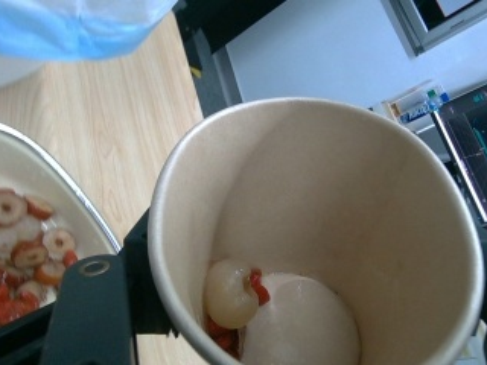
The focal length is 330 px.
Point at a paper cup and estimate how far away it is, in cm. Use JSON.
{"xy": [315, 228], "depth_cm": 13.7}
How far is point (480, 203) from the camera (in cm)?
156.9
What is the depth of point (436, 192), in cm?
8.3
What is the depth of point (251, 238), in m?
0.137
